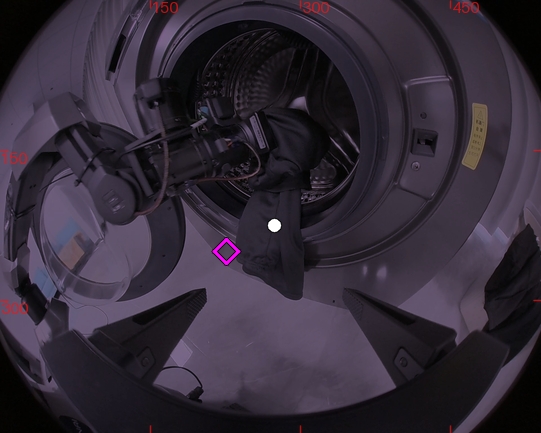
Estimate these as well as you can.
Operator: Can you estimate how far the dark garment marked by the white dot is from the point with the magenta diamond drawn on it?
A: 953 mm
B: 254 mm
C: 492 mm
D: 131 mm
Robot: B
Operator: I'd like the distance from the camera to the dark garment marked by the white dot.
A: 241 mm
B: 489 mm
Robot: A
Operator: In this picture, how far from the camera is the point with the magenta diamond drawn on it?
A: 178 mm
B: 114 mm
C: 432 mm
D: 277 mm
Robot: C
